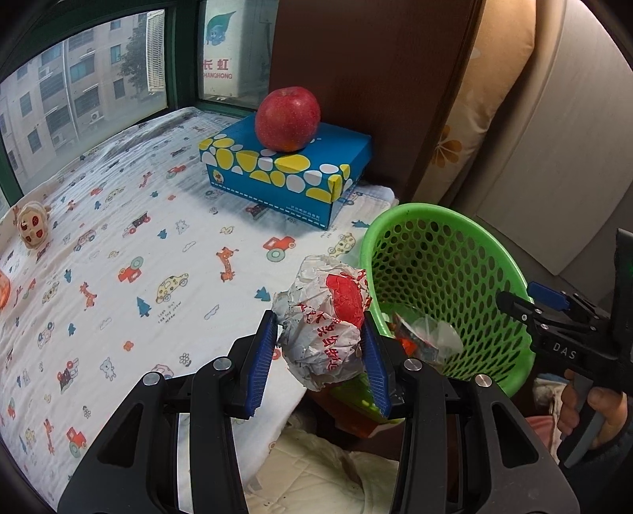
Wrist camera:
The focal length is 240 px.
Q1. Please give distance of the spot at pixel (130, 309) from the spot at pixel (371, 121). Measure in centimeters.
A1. 42.9 cm.

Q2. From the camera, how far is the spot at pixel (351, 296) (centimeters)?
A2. 11.1 cm.

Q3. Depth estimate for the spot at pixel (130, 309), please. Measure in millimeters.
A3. 225 mm.

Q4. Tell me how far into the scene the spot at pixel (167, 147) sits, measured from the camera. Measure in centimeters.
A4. 45.3 cm.

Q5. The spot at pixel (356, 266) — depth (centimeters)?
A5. 28.9 cm.

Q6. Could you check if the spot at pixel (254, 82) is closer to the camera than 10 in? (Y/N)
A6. N.

